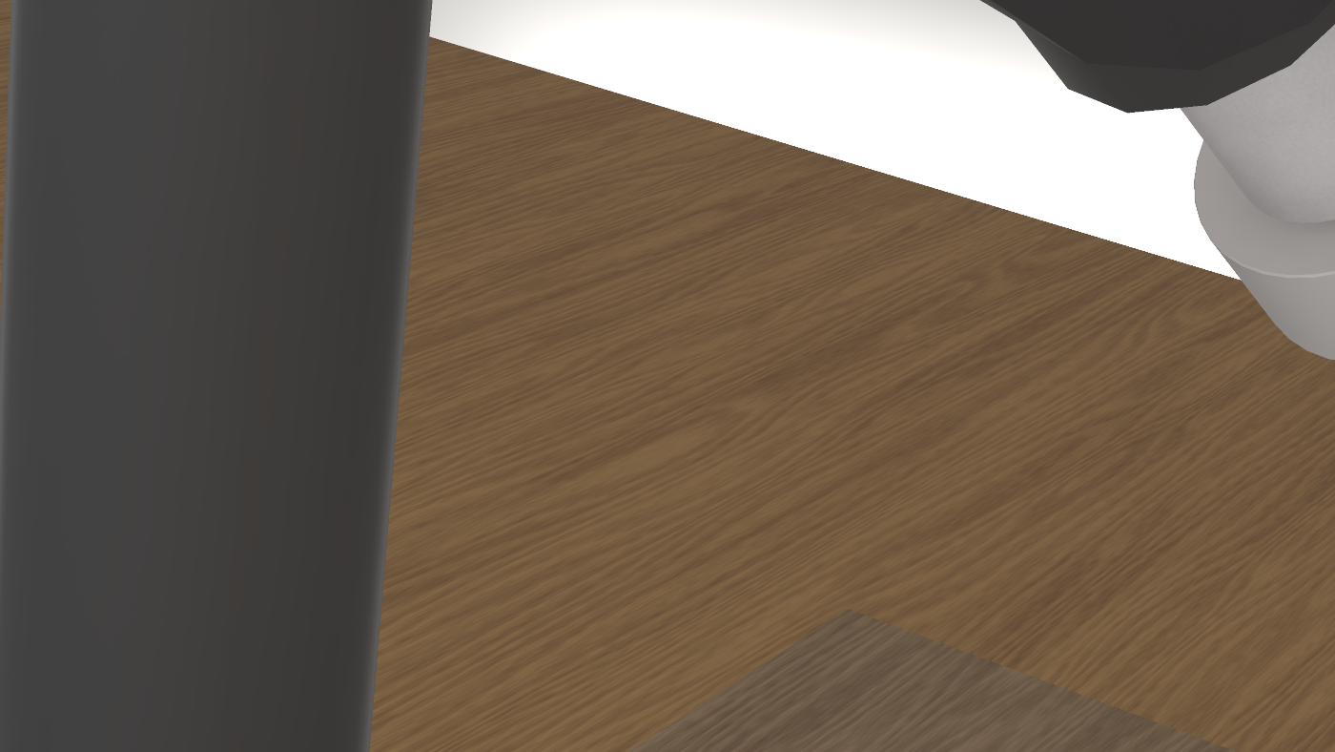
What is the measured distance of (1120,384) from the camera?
171.67 inches

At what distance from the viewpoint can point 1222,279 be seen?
195.24 inches

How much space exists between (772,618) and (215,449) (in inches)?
110.65

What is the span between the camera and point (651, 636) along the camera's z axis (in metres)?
3.284

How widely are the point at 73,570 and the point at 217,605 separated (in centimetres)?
2.9

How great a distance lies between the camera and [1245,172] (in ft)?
2.132

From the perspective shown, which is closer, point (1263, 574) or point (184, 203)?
point (184, 203)

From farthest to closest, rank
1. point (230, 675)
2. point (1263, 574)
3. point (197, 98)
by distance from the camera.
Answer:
1. point (1263, 574)
2. point (230, 675)
3. point (197, 98)

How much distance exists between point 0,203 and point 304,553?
3814 millimetres

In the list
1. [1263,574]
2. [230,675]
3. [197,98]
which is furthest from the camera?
[1263,574]

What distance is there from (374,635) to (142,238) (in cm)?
11.2

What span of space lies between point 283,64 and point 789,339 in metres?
3.753

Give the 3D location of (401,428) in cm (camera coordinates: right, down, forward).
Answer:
(-32.3, 6.3, 374.3)

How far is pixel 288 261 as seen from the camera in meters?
0.579

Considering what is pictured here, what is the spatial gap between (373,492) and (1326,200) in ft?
0.686

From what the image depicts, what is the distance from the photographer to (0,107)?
4755 mm

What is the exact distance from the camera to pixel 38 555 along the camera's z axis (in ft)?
1.987

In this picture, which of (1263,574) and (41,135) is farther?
(1263,574)

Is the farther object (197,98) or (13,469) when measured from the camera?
(13,469)

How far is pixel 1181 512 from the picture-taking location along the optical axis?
3.905 metres

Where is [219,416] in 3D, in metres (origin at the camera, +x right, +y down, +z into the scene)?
(-0.085, 0.008, 0.586)

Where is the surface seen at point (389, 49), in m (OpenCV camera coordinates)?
(-0.052, -0.062, 0.580)

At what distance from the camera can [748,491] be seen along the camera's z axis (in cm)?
372.9
